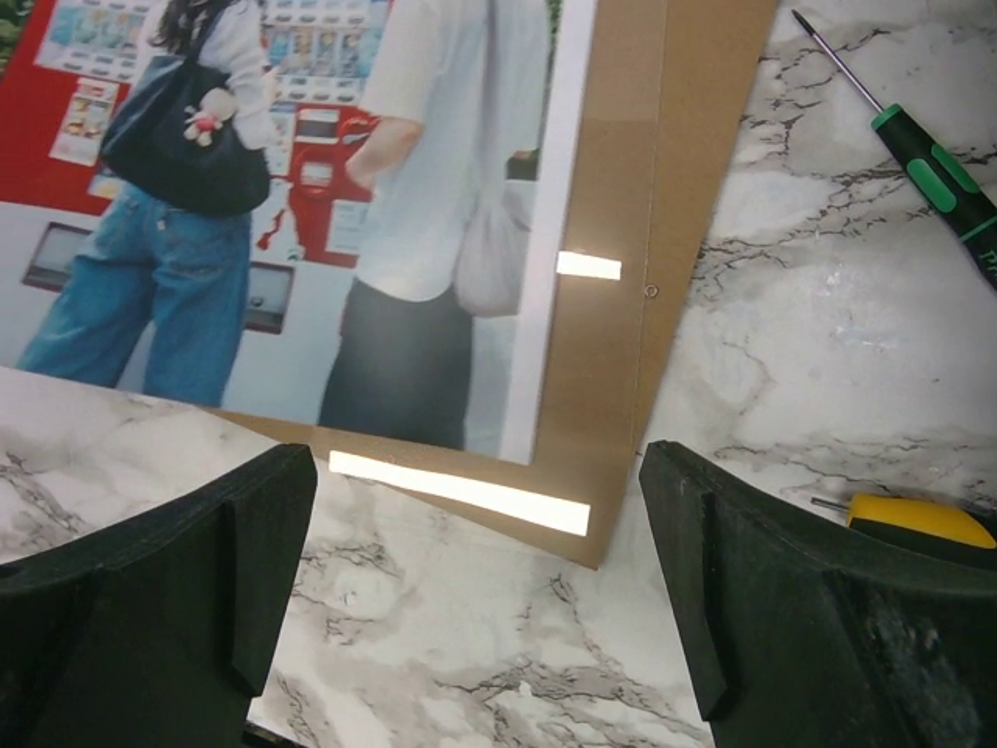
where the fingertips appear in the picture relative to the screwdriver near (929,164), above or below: Below
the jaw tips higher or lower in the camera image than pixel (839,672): Higher
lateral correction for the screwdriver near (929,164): Right by 150 mm
